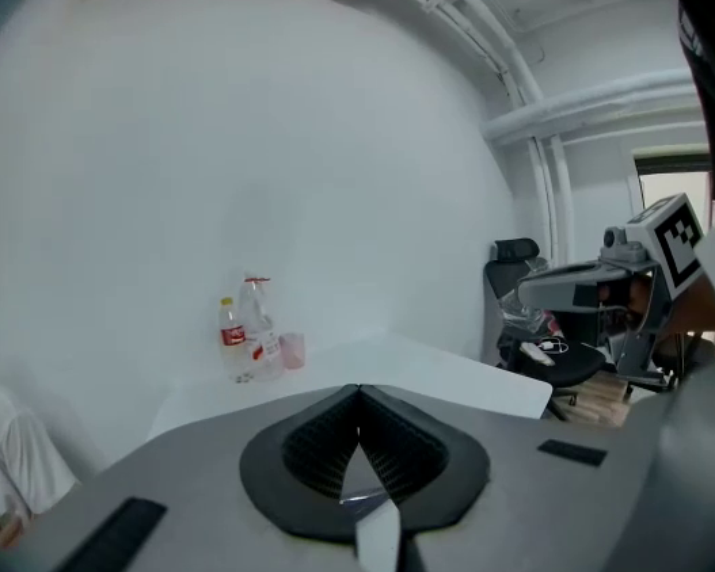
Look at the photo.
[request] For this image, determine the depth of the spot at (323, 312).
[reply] about 67.3 cm
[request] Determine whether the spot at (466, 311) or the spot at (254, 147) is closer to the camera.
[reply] the spot at (254, 147)
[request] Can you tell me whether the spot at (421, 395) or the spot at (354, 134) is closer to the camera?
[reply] the spot at (421, 395)
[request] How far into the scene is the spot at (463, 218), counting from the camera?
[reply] about 111.8 cm
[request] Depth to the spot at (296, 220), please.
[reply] about 60.4 cm
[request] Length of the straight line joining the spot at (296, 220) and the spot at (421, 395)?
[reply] about 59.0 cm
